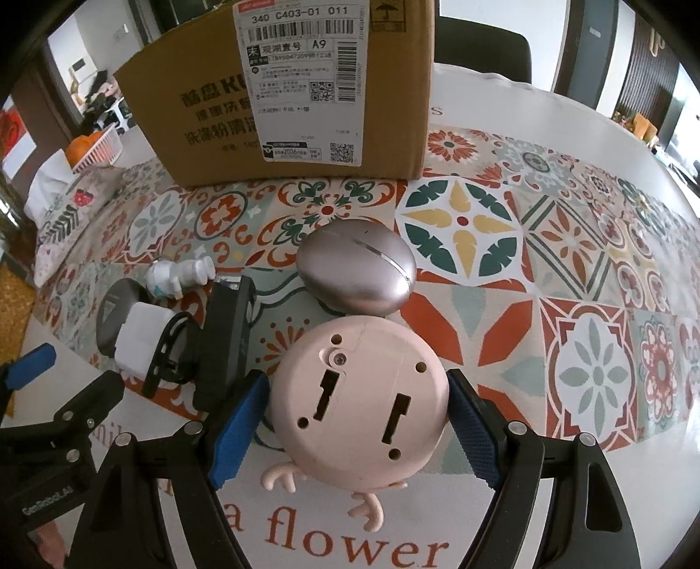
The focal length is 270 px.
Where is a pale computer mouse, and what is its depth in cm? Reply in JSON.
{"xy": [355, 265], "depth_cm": 12.3}
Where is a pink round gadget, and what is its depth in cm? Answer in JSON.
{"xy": [358, 400], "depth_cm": 9.0}
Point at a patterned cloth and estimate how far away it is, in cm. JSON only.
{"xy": [558, 285], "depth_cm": 13.6}
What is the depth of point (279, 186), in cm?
19.6
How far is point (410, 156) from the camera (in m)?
0.157
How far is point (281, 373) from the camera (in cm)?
9.6
